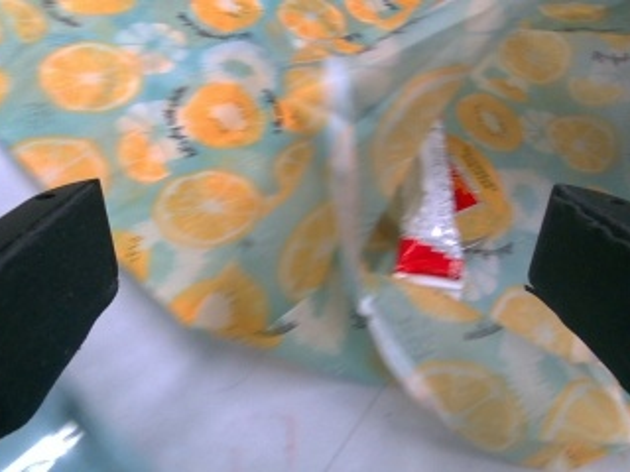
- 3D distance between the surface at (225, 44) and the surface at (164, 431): 0.221m
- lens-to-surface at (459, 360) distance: 0.168m
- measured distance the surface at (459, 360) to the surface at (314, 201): 0.084m
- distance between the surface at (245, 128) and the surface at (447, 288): 0.138m
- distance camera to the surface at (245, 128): 0.240m
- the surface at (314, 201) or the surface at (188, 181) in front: the surface at (314, 201)
